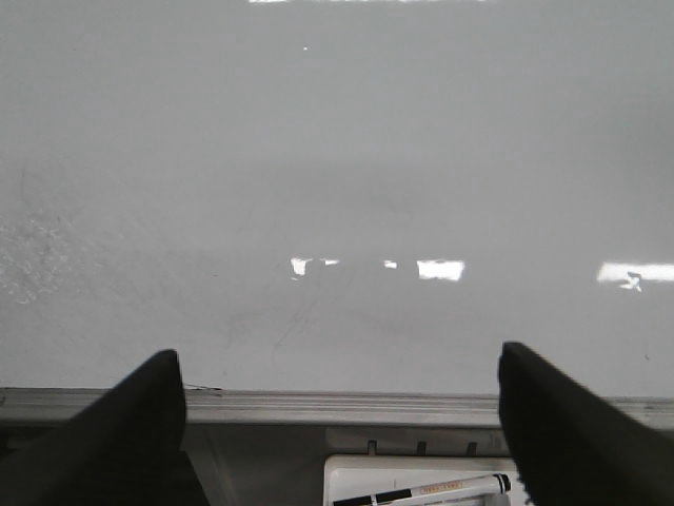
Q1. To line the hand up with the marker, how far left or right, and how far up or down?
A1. Right 124 mm; down 257 mm.

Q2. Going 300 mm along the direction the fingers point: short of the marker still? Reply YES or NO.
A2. NO.

